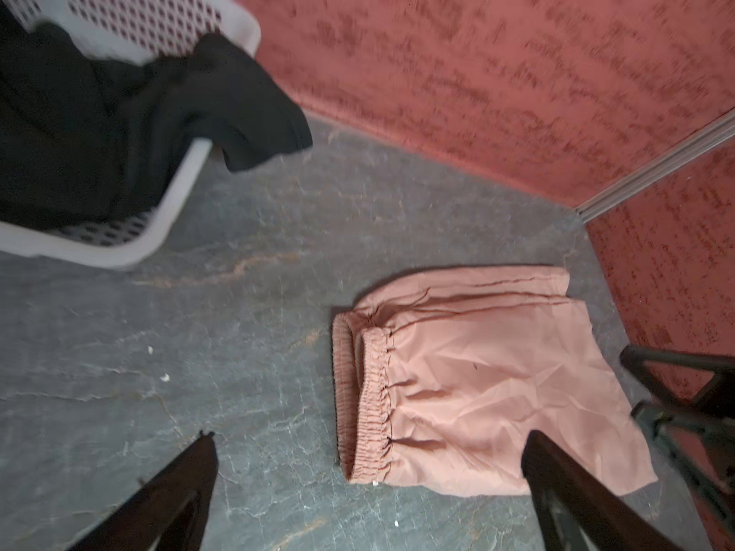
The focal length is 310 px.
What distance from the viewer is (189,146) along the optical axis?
28.0 cm

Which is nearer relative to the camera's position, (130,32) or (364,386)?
(364,386)

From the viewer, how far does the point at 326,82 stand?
1.662 feet

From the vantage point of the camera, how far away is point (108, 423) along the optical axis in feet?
0.867

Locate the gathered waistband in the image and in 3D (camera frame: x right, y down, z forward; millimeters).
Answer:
(362,391), at (-5, 110, 315)

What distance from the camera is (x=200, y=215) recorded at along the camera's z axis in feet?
1.210

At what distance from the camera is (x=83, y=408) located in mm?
261

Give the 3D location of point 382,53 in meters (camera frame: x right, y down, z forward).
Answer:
(0.024, -0.316, 0.470)

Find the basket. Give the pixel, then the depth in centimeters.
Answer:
(133,244), 22.6 centimeters

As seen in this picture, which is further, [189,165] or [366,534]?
[366,534]

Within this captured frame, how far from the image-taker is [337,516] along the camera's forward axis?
0.311m

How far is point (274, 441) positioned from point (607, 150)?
2.714 ft

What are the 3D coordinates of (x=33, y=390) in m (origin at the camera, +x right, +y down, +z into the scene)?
(-0.269, 0.086, 0.252)

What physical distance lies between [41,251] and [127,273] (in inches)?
4.46

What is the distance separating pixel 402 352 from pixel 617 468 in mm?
420

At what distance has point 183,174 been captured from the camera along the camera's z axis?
0.863 ft

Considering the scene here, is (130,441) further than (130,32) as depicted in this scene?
No

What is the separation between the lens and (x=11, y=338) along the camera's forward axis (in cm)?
25.9

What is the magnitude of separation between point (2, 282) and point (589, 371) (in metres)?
0.794
